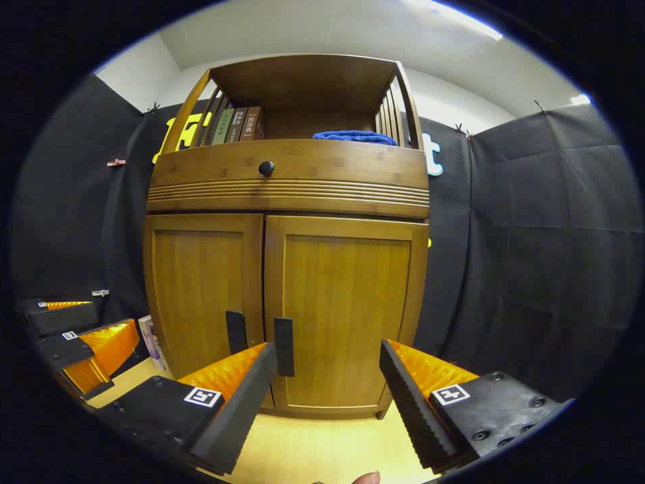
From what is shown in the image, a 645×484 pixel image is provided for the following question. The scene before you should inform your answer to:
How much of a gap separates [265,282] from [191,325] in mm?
209

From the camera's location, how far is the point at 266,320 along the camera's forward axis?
35.0 centimetres

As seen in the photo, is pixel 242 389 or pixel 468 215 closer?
pixel 242 389

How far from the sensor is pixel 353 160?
1.197 feet

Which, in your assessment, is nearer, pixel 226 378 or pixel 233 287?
pixel 226 378

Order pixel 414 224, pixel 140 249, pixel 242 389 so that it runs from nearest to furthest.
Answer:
pixel 242 389, pixel 414 224, pixel 140 249

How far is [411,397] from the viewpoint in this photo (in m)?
0.07

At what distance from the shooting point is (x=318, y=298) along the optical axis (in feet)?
1.16

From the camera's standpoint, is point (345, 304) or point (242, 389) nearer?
point (242, 389)

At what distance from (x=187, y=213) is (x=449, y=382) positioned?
0.46m

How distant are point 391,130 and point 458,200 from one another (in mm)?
676

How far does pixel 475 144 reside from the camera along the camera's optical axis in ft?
3.21

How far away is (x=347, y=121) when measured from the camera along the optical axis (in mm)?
800

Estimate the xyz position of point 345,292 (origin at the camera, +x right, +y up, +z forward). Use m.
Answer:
(0.039, -0.096, 0.353)

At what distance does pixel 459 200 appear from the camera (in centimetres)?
100.2

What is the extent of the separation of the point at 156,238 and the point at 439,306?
1196 mm

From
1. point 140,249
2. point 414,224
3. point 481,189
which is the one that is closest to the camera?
point 414,224

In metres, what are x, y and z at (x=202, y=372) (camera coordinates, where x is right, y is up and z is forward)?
(-0.066, -0.081, 0.084)

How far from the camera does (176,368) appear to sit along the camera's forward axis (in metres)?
0.35

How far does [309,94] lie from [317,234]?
28.25 inches

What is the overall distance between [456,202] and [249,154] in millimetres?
1084

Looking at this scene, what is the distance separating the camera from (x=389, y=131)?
629 millimetres

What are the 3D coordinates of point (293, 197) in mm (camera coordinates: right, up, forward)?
(-50, 86, 361)
